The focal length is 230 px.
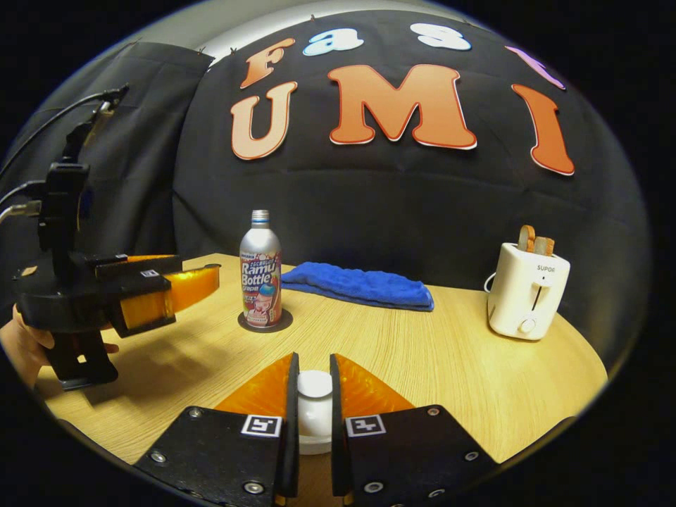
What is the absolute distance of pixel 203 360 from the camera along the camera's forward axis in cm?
22.4

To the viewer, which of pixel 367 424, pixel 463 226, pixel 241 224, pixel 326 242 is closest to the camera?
pixel 367 424

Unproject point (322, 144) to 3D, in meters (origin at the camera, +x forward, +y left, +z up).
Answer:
(0.556, 0.034, 0.344)

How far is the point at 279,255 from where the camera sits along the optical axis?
328 millimetres

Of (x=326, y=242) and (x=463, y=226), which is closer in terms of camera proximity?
(x=463, y=226)

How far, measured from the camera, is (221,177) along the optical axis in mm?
725

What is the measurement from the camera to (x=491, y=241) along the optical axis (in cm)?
46.1

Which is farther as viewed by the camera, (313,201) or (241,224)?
(241,224)

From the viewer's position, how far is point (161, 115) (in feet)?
1.98

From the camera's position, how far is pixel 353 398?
0.09 meters

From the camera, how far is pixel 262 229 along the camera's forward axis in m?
0.30

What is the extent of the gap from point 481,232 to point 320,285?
417mm

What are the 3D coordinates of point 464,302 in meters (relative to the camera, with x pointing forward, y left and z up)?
(0.465, -0.304, -0.127)

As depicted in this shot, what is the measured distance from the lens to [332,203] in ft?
1.96

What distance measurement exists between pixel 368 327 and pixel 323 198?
1.331ft

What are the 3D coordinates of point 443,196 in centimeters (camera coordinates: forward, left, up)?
(47.8, -25.4, 15.3)

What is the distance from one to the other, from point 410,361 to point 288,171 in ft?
2.02

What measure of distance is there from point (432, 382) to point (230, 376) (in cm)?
24.4

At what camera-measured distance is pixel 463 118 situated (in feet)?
1.24

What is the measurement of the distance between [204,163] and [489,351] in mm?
1112

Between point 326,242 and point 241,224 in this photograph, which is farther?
point 241,224

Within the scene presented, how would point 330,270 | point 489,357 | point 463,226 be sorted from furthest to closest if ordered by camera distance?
1. point 330,270
2. point 463,226
3. point 489,357

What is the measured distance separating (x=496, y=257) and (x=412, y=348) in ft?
1.22
